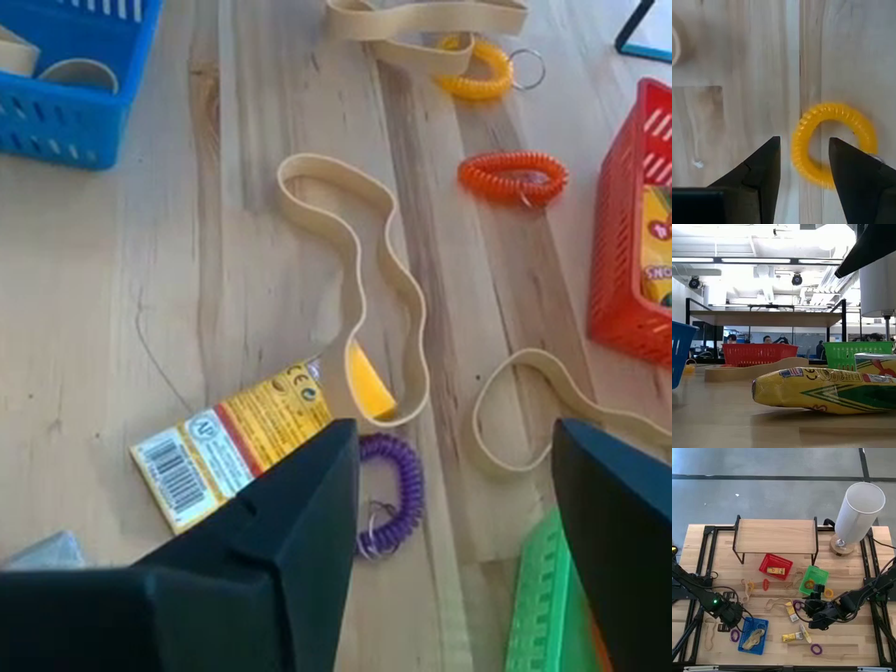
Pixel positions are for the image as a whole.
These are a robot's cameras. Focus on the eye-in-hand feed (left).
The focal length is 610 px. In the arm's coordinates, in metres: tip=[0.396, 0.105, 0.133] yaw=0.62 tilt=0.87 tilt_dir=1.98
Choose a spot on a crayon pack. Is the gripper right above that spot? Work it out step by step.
Crayon pack: at (668, 262)
Where the gripper would land: (345, 551)
Error right in the picture ≈ 0.165 m
Error up in the picture ≈ 0.154 m
Picture right, in the arm's axes = (cos(yaw), sin(yaw)) = (cos(0.62), sin(0.62)) = (0.814, 0.581)
Picture up, in the arm's axes = (-sin(yaw), cos(yaw)) = (-0.581, 0.814)
Move = error right × picture right + error up × picture up = 0.165 × (0.814, 0.581) + 0.154 × (-0.581, 0.814) = (0.045, 0.221) m
Target = tip + move = (0.396, 0.105) + (0.045, 0.221) = (0.441, 0.326) m
Length of the move = √(0.045² + 0.221²) = 0.226 m
Lined up (within 0.02 m)? 0.226 ≥ 0.02, so no
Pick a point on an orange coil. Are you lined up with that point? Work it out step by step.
Orange coil: at (510, 182)
Where the gripper would land: (345, 551)
Error right in the picture ≈ 0.078 m
Error up in the picture ≈ 0.196 m
Picture right, in the arm's axes = (cos(yaw), sin(yaw)) = (cos(0.62), sin(0.62)) = (0.814, 0.581)
Picture up, in the arm's axes = (-sin(yaw), cos(yaw)) = (-0.581, 0.814)
Move = error right × picture right + error up × picture up = 0.078 × (0.814, 0.581) + 0.196 × (-0.581, 0.814) = (-0.050, 0.205) m
Target = tip + move = (0.396, 0.105) + (-0.050, 0.205) = (0.346, 0.310) m
Length of the move = √((-0.050)² + 0.205²) = 0.211 m
Lined up (within 0.02 m)? 0.211 ≥ 0.02, so no
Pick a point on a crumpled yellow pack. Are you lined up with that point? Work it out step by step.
Crumpled yellow pack: at (234, 442)
Where the gripper would land: (345, 551)
Error right in the picture ≈ -0.046 m
Error up in the picture ≈ 0.033 m
Picture right, in the arm's axes = (cos(yaw), sin(yaw)) = (cos(0.62), sin(0.62)) = (0.814, 0.581)
Picture up, in the arm's axes = (-sin(yaw), cos(yaw)) = (-0.581, 0.814)
Move = error right × picture right + error up × picture up = -0.046 × (0.814, 0.581) + 0.033 × (-0.581, 0.814) = (-0.057, 0.000) m
Target = tip + move = (0.396, 0.105) + (-0.057, 0.000) = (0.339, 0.105) m
Length of the move = √((-0.057)² + 0.000²) = 0.057 m
Lined up (within 0.02 m)? 0.057 ≥ 0.02, so no
